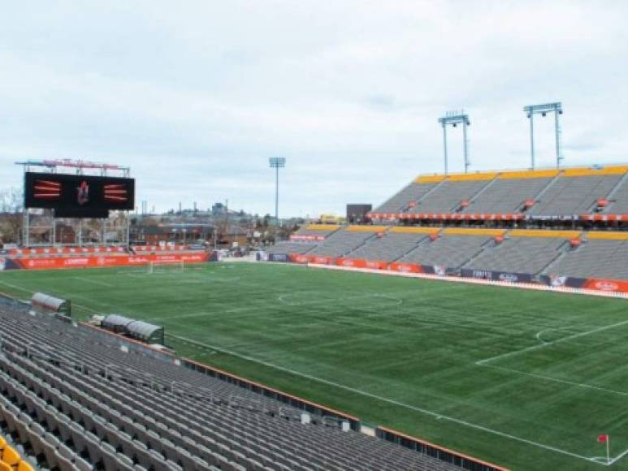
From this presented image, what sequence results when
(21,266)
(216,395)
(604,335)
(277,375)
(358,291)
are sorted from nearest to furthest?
(216,395)
(277,375)
(604,335)
(358,291)
(21,266)

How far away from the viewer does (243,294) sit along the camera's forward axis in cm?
4465

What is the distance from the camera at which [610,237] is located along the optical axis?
55.4 metres

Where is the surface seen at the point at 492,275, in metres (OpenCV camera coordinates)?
(16.75, 3.77, 54.76)

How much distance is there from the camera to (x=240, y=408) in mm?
15533

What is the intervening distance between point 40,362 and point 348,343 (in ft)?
50.2

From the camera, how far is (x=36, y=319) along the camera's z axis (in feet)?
84.4

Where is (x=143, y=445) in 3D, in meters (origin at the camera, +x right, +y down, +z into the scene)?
(-2.69, 3.31, 9.25)

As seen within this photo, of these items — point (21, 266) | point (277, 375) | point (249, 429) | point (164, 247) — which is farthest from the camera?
point (164, 247)

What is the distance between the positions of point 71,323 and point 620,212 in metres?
52.6

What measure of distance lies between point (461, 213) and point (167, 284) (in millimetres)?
37552

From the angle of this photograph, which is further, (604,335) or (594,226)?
(594,226)

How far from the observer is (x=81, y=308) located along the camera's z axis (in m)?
37.6

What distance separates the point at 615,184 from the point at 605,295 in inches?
937

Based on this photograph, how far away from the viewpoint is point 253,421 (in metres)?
13.9

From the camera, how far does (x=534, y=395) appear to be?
19.8 m

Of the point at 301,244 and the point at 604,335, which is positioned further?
the point at 301,244

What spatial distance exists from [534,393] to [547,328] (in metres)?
12.5

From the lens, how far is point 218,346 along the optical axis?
2712cm

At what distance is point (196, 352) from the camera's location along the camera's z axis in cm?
2607

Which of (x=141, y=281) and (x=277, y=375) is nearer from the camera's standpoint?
(x=277, y=375)

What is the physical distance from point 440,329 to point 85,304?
23422mm

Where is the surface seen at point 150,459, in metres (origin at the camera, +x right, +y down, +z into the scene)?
(-2.36, 3.24, 8.48)
